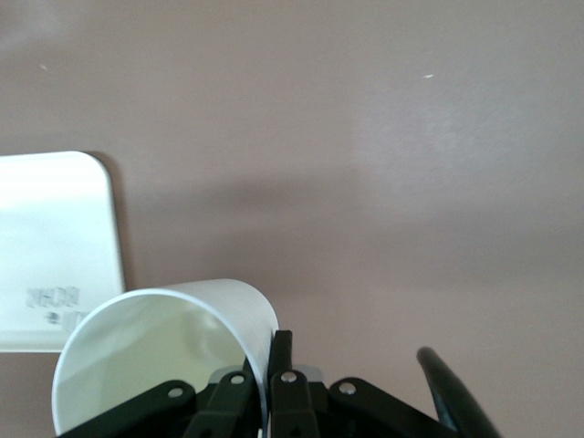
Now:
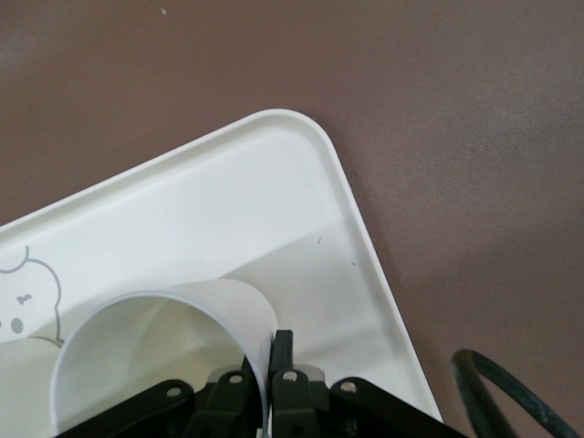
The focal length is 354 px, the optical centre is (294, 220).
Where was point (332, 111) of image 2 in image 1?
[118, 158]
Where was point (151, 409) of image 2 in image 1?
on the gripper
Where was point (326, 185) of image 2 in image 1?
[105, 196]
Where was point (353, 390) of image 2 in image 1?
on the gripper
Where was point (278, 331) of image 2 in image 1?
on the gripper
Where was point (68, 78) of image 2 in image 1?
out of view
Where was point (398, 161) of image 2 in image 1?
[143, 195]
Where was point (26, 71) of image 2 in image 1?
out of view
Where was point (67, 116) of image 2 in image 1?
out of view
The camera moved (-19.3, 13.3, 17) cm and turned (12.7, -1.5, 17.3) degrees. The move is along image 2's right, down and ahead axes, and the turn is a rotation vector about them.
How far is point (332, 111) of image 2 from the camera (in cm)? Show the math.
Same point in image 1: (118, 158)
Lens distortion: small
Corrected for the turn = (118, 158) rotated by (-12.7, 1.5, -17.3) degrees = (130, 289)
Parallax in x = 130 − 332 = -202 px
Pixels from centre = 130 − 294 = -164 px
Depth = (focal length × move right − pixels from centre × move ahead) ÷ parallax = (354 × (-19.3) − (-164) × 17) ÷ (-202) = (-6832.2 − (-2788)) ÷ (-202) = -4044.2 ÷ (-202) = 20.0 cm
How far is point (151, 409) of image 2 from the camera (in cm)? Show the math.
Same point in image 1: it moves with the camera, so can't triangulate
Depth by eye ≈ 10.1 cm
